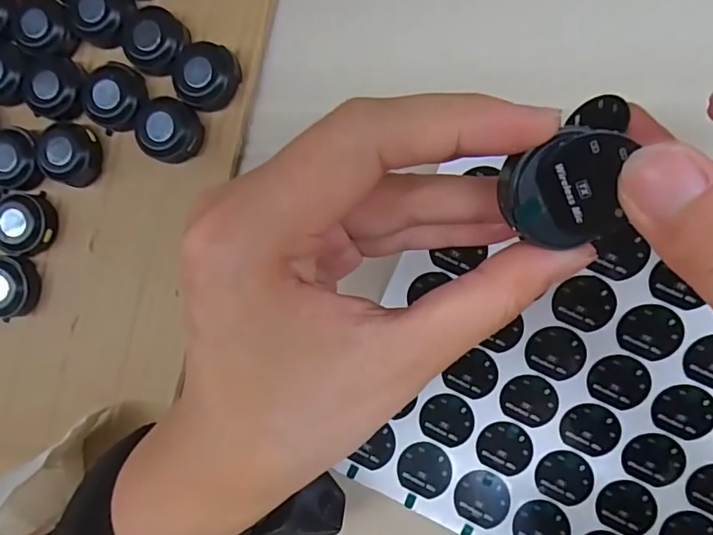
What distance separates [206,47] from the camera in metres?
0.233

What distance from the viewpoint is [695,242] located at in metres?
0.106

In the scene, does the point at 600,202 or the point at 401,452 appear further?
the point at 401,452

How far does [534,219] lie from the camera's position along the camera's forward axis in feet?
0.414

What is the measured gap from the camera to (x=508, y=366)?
226 millimetres

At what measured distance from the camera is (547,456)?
8.97 inches

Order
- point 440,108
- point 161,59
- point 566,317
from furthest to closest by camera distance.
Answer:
point 161,59 > point 566,317 > point 440,108

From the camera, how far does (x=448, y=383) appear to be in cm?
23.4

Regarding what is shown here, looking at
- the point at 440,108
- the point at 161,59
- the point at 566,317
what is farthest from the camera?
the point at 161,59

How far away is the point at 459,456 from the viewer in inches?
9.18

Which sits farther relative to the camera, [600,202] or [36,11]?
[36,11]

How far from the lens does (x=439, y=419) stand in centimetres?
23.5

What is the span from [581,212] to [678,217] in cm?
2.2

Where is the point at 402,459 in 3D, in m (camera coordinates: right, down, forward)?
(0.021, 0.089, 0.235)

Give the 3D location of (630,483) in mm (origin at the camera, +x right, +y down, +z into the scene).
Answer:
(120, 95, 222)

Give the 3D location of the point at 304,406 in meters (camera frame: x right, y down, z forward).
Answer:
(-0.013, 0.035, 0.126)

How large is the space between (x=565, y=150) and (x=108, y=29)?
22.5 cm

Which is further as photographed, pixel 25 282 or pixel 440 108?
pixel 25 282

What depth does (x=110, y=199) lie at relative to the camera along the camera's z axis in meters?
0.258

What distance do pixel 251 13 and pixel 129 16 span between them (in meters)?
0.060

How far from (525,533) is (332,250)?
0.560 ft

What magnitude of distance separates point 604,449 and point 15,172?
12.09 inches

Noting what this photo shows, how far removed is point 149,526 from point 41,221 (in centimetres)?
16.9
